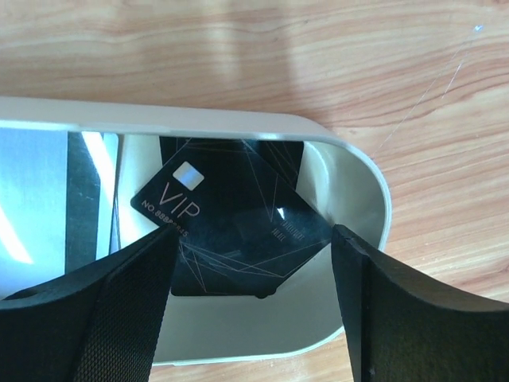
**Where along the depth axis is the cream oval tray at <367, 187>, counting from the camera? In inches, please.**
5.4

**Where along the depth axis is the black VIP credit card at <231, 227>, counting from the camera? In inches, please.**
6.3

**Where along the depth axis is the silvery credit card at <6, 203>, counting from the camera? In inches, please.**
5.4

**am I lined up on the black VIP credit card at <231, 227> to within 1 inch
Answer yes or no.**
yes

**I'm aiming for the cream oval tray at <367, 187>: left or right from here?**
right

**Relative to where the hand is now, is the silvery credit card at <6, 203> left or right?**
left

